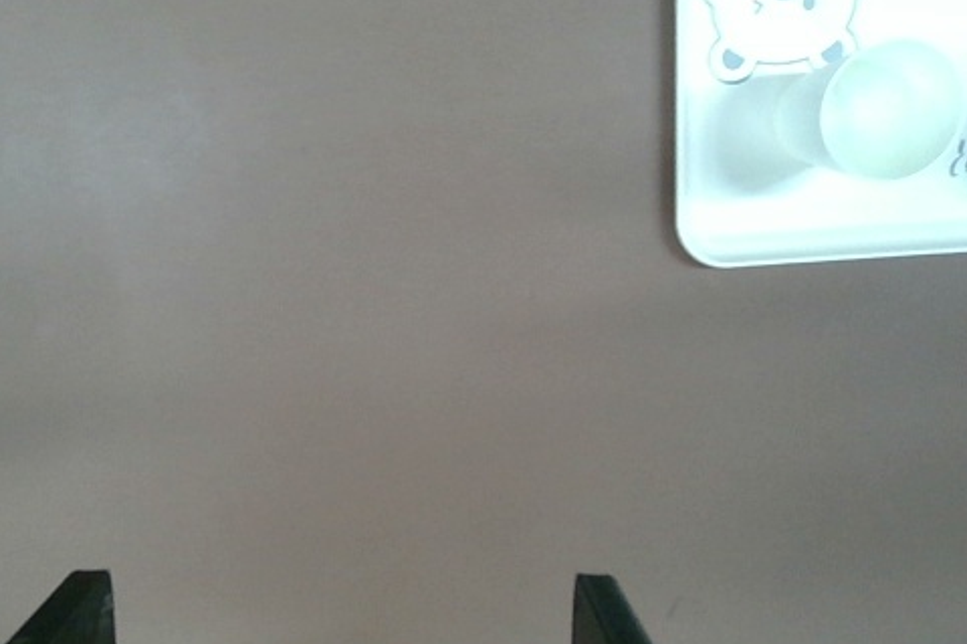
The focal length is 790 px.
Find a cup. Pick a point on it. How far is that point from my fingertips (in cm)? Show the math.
Where the fingertips would meet: at (342, 615), depth ≈ 16.4 cm
Cup: at (877, 114), depth ≈ 42.2 cm
Ahead = object depth - fingertip depth = 42.2 - 16.4 = 25.8 cm
Right of the fingertips ≈ 27.4 cm
Down from the fingertips ≈ -17.4 cm
Total distance = √(ahead² + right² + down²) = √(25.8² + 27.4² + (-17.4)²) = 41.5 cm
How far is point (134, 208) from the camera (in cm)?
52.9
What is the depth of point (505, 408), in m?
0.548
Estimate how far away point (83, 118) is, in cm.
51.8
